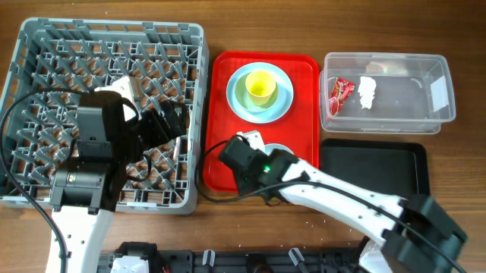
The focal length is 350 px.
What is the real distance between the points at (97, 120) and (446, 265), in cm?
49.1
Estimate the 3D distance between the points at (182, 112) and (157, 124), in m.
0.079
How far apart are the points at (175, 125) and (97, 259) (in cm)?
24.7
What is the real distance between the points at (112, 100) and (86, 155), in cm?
8.7
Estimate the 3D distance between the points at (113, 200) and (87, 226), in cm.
5.7
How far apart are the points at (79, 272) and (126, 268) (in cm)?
23.2
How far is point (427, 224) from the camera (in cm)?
46.5
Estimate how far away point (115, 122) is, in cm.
50.0
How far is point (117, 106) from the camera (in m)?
0.495
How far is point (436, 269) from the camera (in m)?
0.427
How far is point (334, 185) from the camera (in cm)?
49.8
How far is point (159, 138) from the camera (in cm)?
60.3
